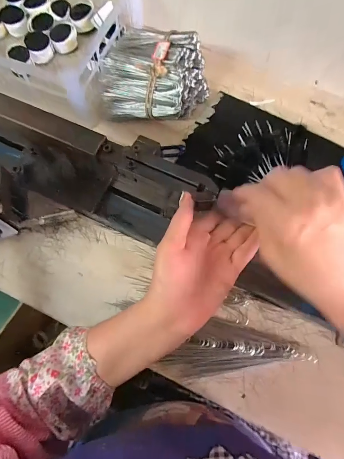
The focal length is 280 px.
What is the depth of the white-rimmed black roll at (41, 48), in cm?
55.3
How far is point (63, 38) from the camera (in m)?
0.549
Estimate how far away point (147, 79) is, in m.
0.459
